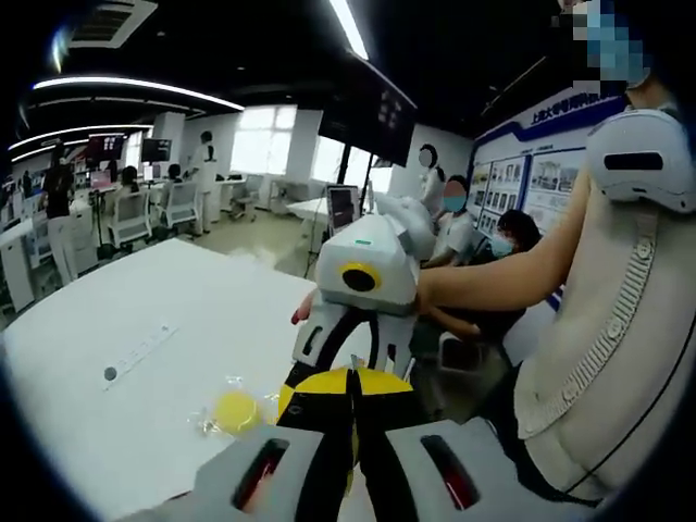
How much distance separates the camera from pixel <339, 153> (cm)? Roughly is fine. 462 centimeters
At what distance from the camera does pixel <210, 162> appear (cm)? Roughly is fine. 282 centimeters
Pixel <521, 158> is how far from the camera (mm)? 1865 millimeters
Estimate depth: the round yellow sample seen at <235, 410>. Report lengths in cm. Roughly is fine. 29 centimeters
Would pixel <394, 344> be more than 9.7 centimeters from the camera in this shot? Yes
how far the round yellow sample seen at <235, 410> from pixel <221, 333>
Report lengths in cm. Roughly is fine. 26 centimeters
